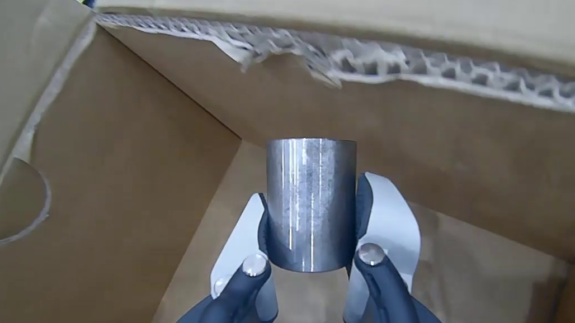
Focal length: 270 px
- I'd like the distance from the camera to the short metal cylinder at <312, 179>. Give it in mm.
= 101
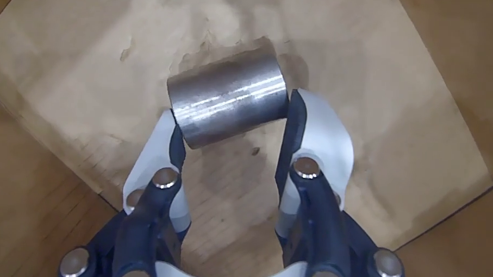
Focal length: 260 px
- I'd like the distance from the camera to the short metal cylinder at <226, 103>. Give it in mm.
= 110
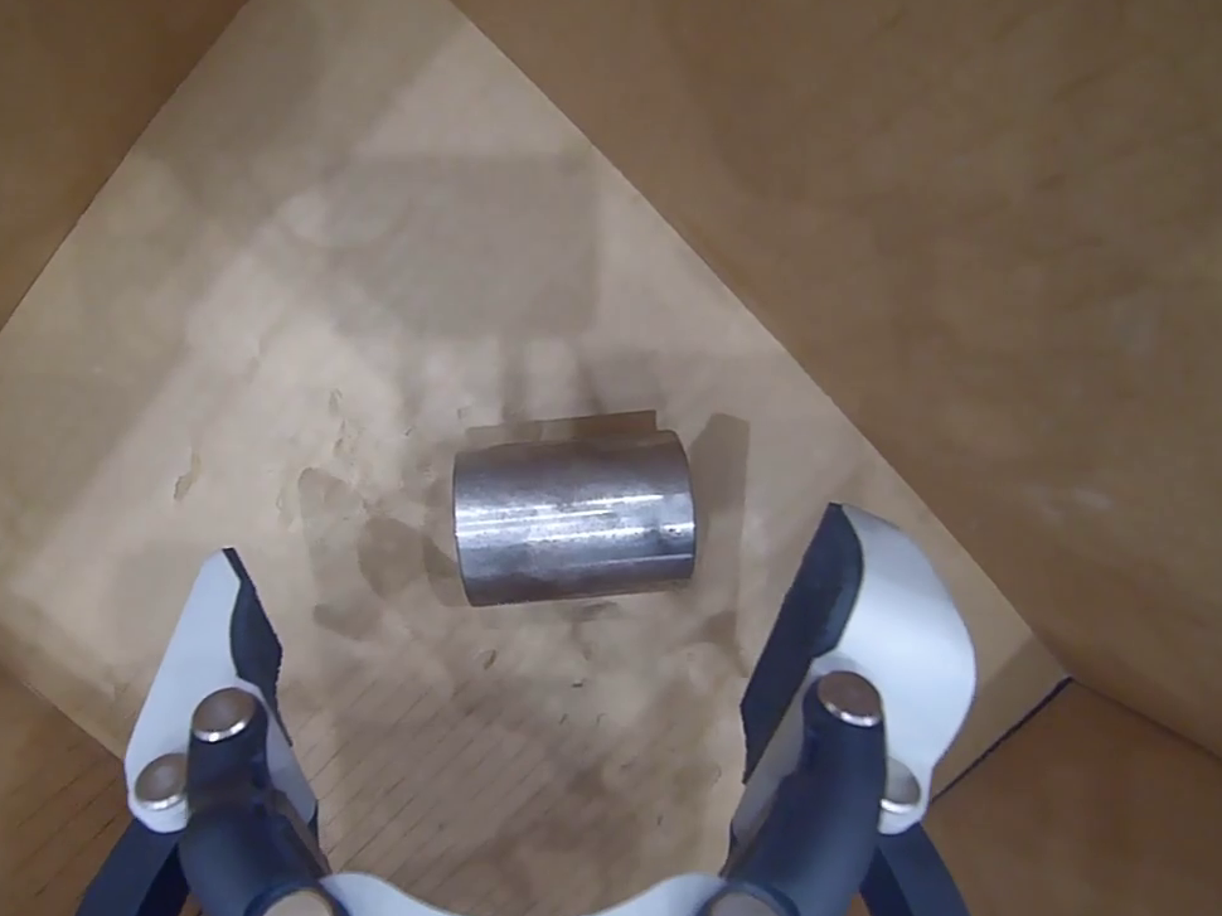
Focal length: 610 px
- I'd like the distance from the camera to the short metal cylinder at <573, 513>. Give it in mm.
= 130
